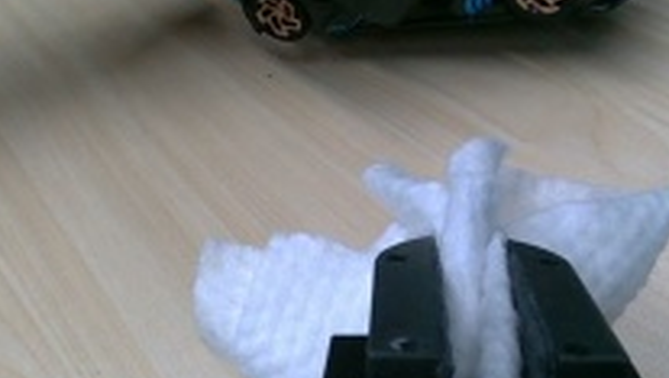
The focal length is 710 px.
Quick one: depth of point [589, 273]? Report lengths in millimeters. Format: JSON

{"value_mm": 105}

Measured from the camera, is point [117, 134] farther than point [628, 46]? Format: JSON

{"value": true}

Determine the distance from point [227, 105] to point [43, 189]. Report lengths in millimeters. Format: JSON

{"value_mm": 73}

